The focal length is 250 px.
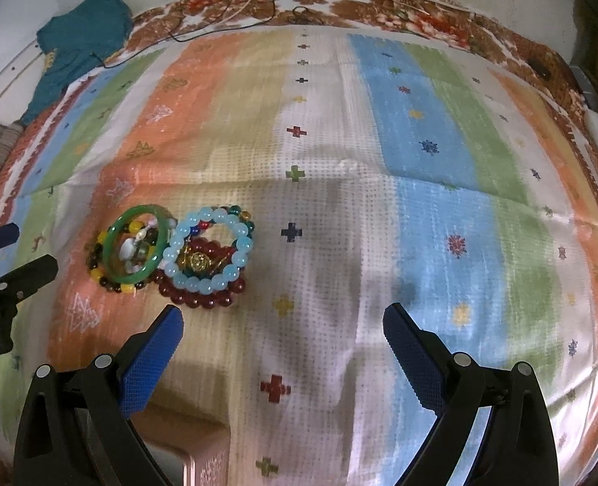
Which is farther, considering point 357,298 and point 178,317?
point 357,298

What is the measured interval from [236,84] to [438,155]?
26.5 centimetres

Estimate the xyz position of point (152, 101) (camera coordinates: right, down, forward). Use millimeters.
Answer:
(-212, -207, 282)

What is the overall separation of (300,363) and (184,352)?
0.085 meters

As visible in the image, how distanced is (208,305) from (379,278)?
0.413 feet

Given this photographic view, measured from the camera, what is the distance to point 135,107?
28.1 cm

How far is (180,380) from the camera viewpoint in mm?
151

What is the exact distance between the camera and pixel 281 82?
0.916ft

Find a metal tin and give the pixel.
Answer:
(202, 468)

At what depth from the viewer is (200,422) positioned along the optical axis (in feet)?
0.450

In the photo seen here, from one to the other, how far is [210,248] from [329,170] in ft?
0.389

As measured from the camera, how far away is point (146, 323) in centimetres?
16.8

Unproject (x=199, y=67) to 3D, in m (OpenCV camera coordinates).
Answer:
(-0.156, -0.281, 0.310)

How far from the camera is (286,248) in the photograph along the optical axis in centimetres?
18.8

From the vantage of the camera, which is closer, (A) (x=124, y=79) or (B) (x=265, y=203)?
(B) (x=265, y=203)

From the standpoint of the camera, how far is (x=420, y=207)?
195 millimetres

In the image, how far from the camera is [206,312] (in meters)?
0.173

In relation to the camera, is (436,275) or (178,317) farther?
(436,275)
